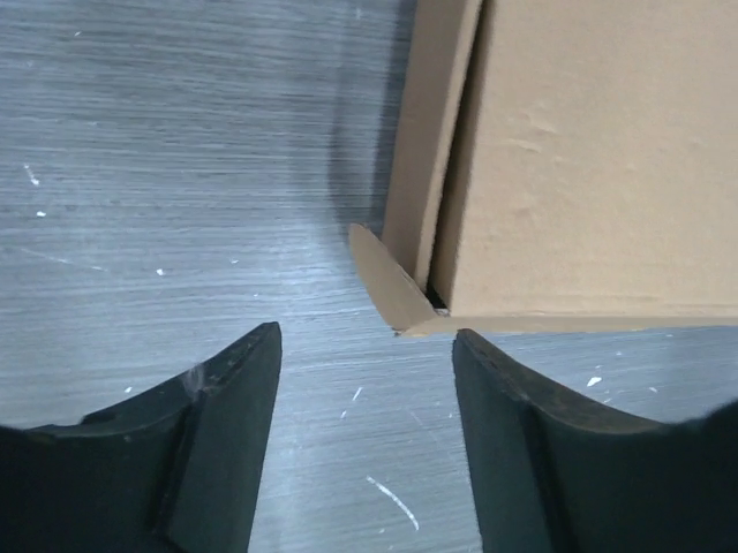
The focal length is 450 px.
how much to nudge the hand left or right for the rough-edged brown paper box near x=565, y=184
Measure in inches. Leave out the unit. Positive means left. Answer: -3.2
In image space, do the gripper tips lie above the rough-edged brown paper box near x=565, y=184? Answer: no
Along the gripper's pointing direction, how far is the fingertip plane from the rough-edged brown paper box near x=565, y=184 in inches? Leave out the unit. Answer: 2.5
